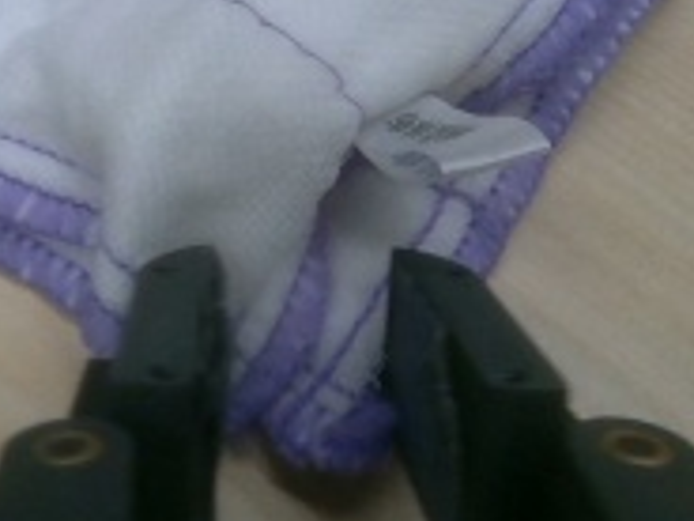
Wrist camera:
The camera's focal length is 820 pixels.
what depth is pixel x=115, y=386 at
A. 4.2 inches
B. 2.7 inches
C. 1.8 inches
B.
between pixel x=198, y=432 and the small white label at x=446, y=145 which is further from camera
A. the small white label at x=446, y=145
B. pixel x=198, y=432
A.
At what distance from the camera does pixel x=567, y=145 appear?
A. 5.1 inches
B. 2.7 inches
A.
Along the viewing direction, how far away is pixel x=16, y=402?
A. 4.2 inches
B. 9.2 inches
A.
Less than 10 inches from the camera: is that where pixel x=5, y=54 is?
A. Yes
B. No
A.
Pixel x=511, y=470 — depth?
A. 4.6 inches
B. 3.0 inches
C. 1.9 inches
B.
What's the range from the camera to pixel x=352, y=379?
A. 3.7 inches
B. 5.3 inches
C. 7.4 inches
A.
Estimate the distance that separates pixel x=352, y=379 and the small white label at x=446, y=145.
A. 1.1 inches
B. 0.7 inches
A.
